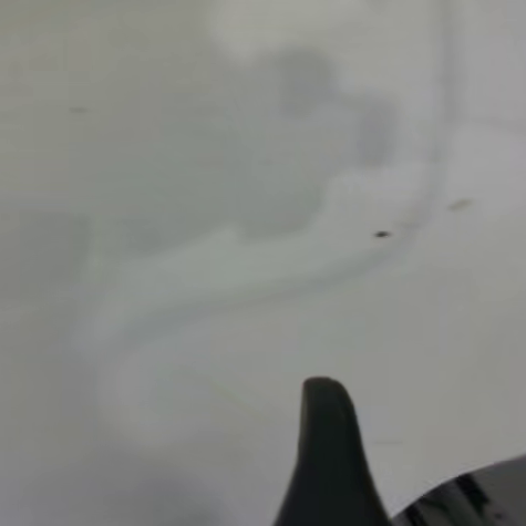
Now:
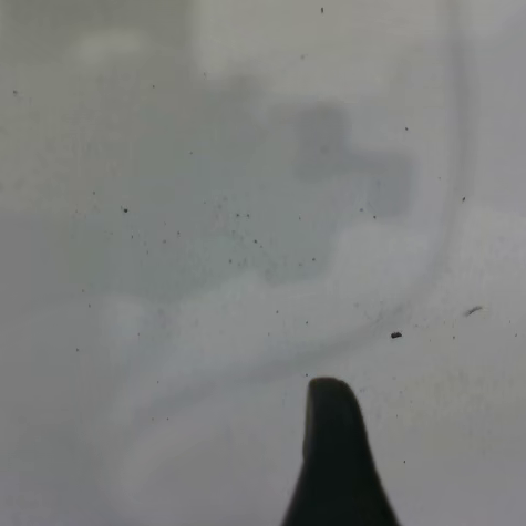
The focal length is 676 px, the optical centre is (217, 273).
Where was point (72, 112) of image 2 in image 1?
out of view
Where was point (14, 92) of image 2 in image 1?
out of view
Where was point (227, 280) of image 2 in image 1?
[204, 182]
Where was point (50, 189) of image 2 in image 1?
[2, 87]
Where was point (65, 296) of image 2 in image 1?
[31, 205]
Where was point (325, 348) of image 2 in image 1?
[311, 251]
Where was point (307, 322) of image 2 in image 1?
[291, 224]
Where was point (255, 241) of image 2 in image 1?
[231, 138]
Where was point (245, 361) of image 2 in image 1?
[228, 268]
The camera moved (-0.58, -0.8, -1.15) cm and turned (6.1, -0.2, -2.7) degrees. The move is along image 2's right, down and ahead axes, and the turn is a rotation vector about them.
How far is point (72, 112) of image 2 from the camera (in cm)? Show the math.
Match in image 1: out of view, so can't triangulate
Depth: about 18.8 cm
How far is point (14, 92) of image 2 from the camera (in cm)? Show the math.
Match in image 1: out of view, so can't triangulate
Depth: about 18.3 cm
